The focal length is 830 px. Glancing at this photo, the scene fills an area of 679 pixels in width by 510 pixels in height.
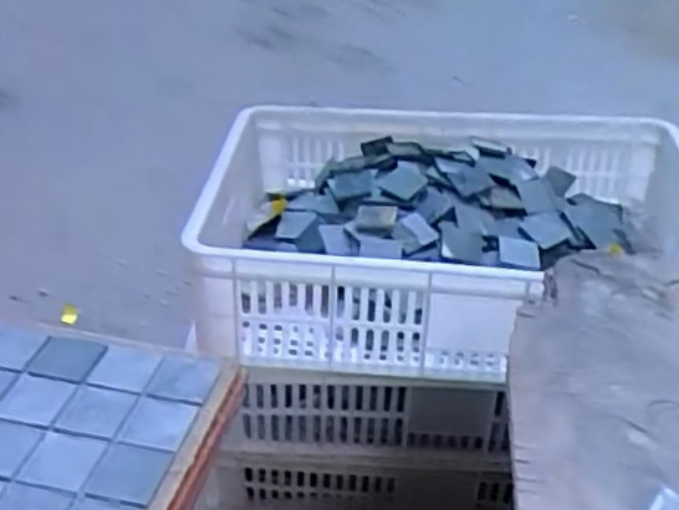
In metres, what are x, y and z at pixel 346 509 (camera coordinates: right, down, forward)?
(0.011, 0.349, 1.142)

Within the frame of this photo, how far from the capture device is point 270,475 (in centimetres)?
111.0

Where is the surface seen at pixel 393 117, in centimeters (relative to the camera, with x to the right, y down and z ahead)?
(7.5, -18.7, 113.4)

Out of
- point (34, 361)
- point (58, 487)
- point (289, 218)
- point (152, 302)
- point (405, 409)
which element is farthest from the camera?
point (152, 302)

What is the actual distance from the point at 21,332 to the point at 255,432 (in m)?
0.362

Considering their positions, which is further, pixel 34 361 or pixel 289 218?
pixel 289 218

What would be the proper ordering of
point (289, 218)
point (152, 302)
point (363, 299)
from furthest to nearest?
point (152, 302) → point (289, 218) → point (363, 299)

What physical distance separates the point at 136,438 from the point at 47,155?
1.496 metres

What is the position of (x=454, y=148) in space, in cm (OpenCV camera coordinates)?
(15.9, -14.7, 114.5)

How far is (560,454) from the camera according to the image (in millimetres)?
603

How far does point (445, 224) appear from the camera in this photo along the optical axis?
105.1 cm

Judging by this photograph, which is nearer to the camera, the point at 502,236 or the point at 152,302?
the point at 502,236

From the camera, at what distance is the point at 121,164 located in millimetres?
2014

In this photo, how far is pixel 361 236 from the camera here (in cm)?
103.2

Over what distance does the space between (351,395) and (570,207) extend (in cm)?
41.5

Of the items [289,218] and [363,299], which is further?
[289,218]

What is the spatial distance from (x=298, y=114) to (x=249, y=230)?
0.174 m

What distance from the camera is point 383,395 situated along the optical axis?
3.270ft

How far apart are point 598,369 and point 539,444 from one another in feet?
0.334

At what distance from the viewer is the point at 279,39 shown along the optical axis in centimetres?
219.4

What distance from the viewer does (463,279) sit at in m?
0.850

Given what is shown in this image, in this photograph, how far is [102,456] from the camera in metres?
0.662

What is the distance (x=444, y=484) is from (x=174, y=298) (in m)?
0.668
